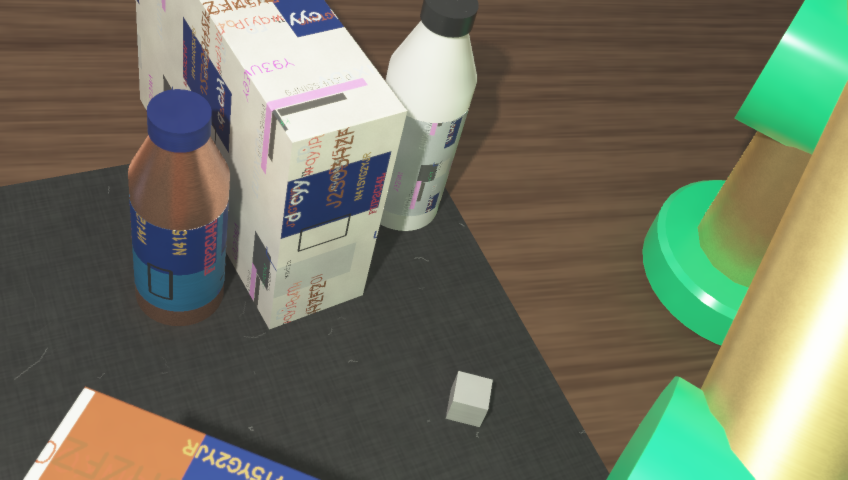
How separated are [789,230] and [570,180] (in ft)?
1.00

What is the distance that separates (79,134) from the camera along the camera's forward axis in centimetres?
63.7

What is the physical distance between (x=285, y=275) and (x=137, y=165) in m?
0.10

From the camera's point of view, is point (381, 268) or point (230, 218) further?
point (381, 268)

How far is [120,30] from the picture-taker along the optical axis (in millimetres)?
706

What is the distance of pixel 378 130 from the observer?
0.48 metres

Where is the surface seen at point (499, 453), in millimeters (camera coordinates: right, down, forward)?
(42, 120, 547)

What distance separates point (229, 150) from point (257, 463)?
231 millimetres

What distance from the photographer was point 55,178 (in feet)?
2.00

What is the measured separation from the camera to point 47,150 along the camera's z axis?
62.3 centimetres

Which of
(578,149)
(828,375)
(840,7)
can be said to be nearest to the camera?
(828,375)

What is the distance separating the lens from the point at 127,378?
0.53 meters

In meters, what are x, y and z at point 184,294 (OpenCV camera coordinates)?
(-0.132, 0.030, 0.537)

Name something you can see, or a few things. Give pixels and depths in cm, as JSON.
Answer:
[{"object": "bottle", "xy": [432, 107], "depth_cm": 55.2}]

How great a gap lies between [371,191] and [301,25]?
9.3 centimetres

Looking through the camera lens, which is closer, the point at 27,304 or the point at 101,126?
the point at 27,304

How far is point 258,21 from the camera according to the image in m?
0.50

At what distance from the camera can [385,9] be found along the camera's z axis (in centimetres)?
78.0
